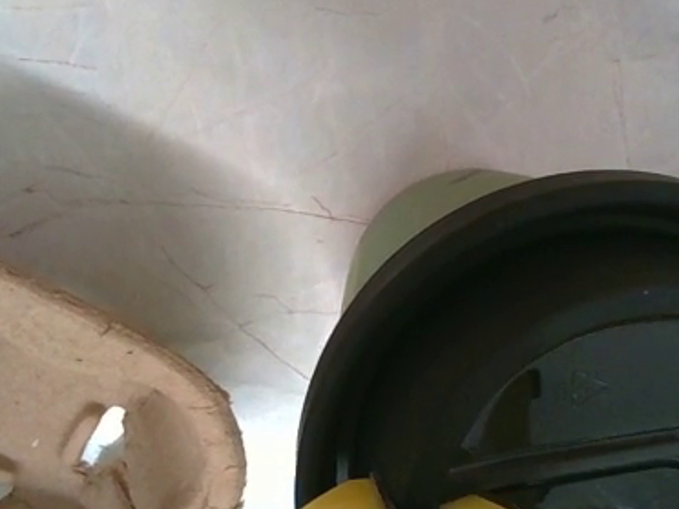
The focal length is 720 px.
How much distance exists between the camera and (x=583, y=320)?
7.8 centimetres

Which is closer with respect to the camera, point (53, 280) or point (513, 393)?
point (513, 393)

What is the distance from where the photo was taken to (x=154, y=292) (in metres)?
0.20

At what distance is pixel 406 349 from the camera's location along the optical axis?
0.296ft

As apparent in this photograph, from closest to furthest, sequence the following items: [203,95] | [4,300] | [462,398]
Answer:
1. [462,398]
2. [4,300]
3. [203,95]

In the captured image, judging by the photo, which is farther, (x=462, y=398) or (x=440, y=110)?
(x=440, y=110)

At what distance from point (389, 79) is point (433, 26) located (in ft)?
0.06

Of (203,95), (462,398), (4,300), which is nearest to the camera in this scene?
(462,398)

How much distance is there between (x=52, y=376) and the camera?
0.650 ft

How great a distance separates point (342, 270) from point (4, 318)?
8.7cm

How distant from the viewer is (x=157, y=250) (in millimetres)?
195

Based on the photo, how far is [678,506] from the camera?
94mm

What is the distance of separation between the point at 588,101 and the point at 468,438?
0.14 metres

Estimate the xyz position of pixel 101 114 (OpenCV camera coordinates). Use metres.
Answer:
(-0.058, -0.035, 0.184)

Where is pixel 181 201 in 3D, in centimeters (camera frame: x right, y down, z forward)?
(-4.1, -1.4, 19.2)

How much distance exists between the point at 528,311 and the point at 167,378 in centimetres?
9.5

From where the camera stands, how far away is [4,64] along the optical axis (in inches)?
7.01

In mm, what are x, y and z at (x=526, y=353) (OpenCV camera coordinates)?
(21, 11, 79)

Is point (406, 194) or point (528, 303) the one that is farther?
point (406, 194)

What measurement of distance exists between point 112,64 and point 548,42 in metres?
0.11

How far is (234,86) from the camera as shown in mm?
186

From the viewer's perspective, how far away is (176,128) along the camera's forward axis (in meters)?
0.19

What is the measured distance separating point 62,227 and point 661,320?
0.15 metres
